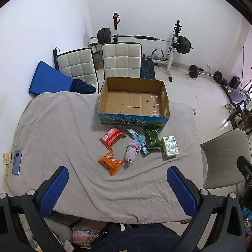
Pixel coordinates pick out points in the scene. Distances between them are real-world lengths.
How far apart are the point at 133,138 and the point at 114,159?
0.448ft

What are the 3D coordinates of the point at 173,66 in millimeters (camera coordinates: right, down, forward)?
(1039, -1290, 2217)

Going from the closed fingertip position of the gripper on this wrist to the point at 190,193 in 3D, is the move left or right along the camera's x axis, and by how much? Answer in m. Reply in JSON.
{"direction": "right", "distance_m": 0.061}

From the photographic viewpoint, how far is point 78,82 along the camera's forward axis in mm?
1089

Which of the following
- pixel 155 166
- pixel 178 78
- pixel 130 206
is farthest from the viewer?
pixel 178 78

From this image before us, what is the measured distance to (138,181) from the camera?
47.6 cm

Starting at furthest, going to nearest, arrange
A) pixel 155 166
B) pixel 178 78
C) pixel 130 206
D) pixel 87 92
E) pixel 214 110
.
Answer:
pixel 178 78, pixel 214 110, pixel 87 92, pixel 155 166, pixel 130 206

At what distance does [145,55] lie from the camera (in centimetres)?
203.1

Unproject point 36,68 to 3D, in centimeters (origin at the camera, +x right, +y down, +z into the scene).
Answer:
(-71.9, -48.5, 68.4)

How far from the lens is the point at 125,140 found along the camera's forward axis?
1.878ft

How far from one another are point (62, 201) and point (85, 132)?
0.367 metres

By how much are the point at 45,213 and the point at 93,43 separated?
2336mm

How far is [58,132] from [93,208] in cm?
42.8

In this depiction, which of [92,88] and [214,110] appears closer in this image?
[92,88]

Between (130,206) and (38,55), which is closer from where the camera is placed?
(130,206)

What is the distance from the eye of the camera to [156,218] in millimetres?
388

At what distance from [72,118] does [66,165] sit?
0.267 m

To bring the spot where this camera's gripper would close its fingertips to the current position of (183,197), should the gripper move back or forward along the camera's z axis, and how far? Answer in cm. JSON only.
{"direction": "back", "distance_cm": 5.0}

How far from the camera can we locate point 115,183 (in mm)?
469

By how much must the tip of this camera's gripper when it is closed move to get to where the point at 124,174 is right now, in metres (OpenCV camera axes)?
(0.006, 0.171, 0.362)

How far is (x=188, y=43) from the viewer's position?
1.348m

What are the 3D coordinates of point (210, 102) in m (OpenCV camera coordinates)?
(1.560, -0.446, 1.751)

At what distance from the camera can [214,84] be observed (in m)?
2.066

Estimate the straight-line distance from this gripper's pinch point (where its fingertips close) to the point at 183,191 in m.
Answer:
0.076

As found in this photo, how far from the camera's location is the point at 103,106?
0.617m

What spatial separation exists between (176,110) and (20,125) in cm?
102.5

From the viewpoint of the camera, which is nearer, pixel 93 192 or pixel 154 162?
pixel 93 192
